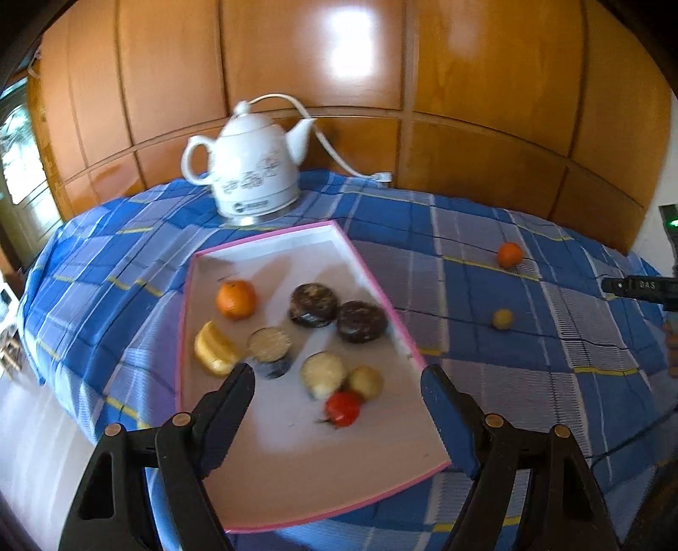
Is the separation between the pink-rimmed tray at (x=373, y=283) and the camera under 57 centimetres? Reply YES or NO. YES
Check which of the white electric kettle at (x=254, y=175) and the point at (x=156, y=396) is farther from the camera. the white electric kettle at (x=254, y=175)
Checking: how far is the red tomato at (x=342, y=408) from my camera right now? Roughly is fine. 17 centimetres
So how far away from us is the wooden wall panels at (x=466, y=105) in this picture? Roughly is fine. 34 centimetres
